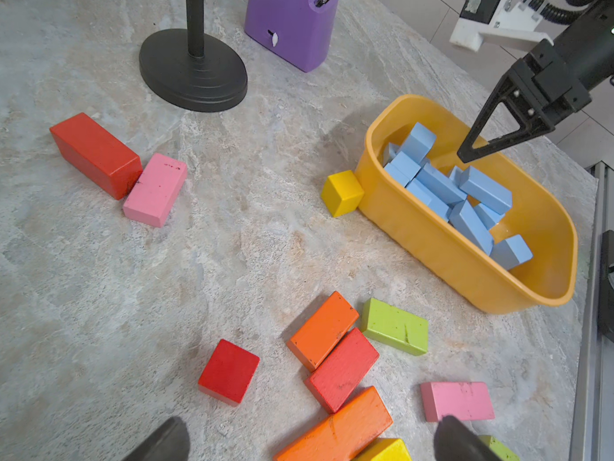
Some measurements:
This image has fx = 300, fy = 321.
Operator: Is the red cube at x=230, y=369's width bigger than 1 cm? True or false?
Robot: true
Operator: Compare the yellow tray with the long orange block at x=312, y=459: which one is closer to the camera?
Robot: long orange block
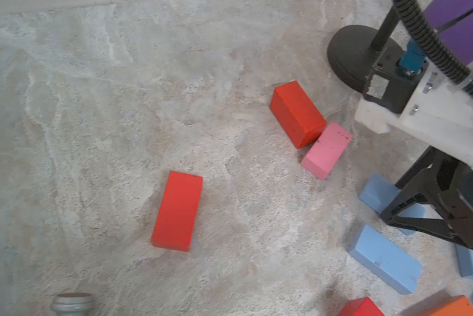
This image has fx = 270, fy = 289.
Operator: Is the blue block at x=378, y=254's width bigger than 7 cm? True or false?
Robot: false
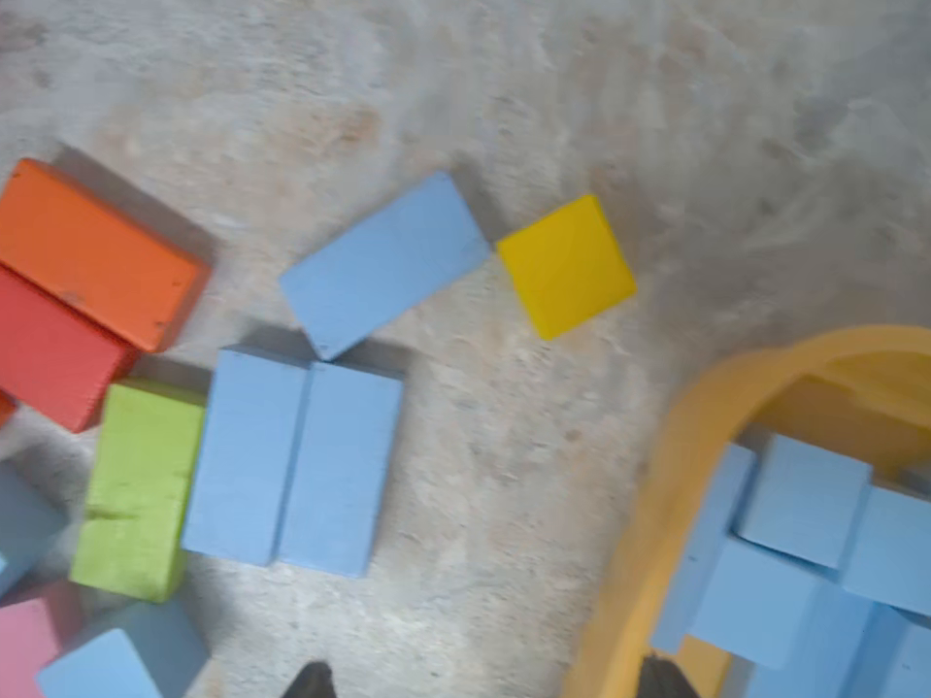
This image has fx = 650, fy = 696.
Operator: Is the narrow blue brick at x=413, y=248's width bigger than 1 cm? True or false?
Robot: true
